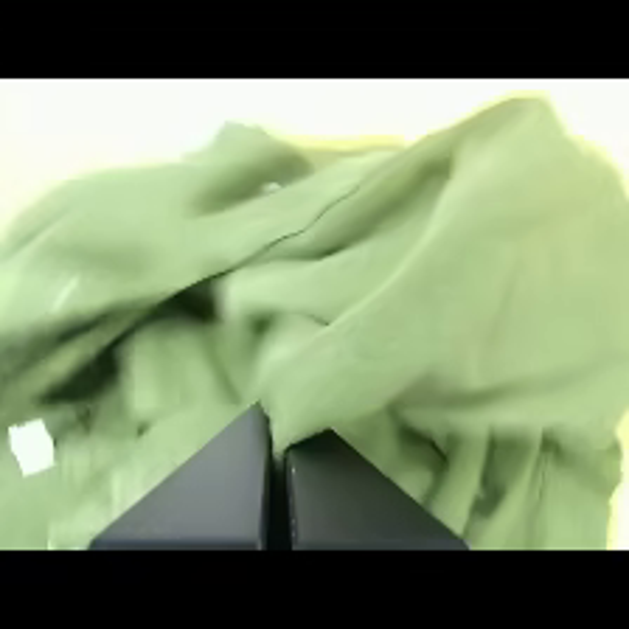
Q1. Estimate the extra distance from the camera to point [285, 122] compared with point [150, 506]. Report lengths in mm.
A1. 281 mm

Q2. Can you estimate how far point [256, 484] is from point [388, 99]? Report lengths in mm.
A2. 298 mm

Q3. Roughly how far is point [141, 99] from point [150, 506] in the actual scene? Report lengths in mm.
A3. 392 mm

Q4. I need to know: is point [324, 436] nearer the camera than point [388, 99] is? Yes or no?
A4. Yes

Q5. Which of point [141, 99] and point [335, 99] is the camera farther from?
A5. Point [141, 99]

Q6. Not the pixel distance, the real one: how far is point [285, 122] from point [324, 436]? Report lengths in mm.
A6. 303 mm

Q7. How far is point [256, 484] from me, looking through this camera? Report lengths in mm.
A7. 115 mm

